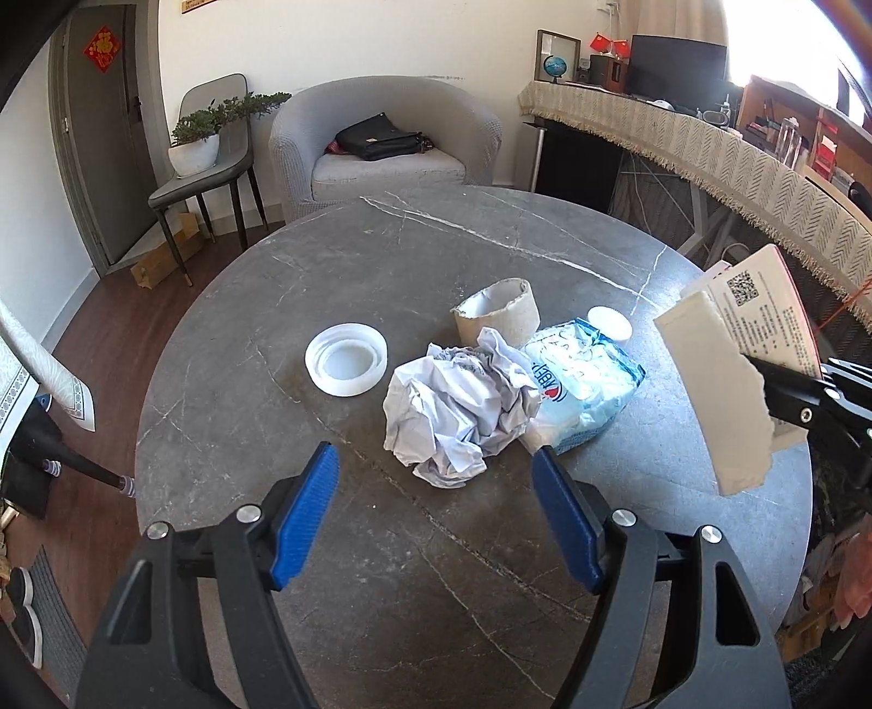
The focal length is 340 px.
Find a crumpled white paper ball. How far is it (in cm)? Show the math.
Pixel: (458, 404)
Edge pixels: (398, 459), (513, 349)
Size in pixels = √((513 - 398)² + (459 - 349)²) = 159 px
Real size ≈ 6.0 cm
Distance = focal length · real size / size in pixels = 340 · 6.0 / 159 = 12.8 cm
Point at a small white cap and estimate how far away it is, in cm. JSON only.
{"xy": [611, 321], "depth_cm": 18.1}
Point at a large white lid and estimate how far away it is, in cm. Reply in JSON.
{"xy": [346, 366], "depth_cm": 16.0}
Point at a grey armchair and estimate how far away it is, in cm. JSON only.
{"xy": [391, 176], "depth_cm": 87.6}
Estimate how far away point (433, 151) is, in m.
1.033
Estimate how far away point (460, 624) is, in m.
0.089
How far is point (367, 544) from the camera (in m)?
0.108
